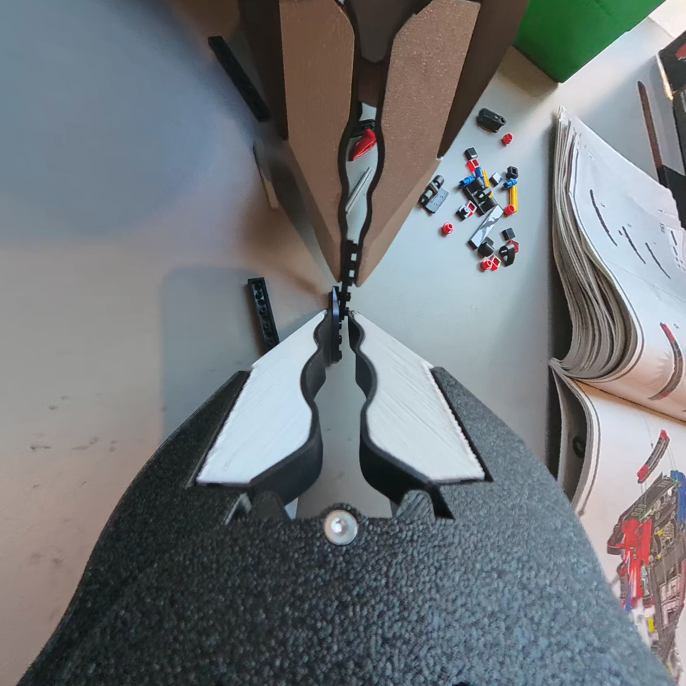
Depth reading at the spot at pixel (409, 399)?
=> 8.5 cm
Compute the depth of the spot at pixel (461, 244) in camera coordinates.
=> 20.1 cm
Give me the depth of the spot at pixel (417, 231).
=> 18.9 cm
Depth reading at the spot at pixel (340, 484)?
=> 14.2 cm
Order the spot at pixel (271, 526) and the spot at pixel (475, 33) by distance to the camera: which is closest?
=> the spot at pixel (271, 526)
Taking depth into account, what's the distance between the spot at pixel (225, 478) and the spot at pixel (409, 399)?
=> 5.2 cm
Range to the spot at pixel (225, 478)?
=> 6.4 cm
